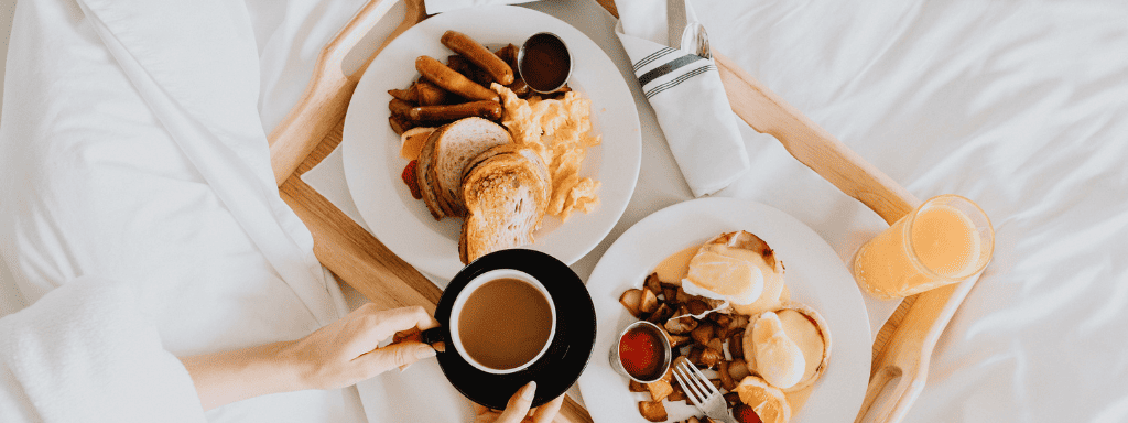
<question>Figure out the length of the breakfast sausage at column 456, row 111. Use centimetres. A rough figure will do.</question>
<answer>Roughly 8 centimetres at its longest.</answer>
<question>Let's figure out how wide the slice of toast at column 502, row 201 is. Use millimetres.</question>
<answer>I'd say 71 millimetres.</answer>
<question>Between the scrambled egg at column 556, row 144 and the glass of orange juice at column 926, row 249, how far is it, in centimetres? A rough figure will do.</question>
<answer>Looks like 33 centimetres.</answer>
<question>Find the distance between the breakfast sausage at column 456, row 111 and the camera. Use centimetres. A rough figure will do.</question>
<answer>About 57 centimetres.</answer>
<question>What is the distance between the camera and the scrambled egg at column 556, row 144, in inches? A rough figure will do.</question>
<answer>About 23 inches from the camera.</answer>
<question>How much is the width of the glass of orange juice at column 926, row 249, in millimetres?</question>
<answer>Probably around 66 millimetres.</answer>
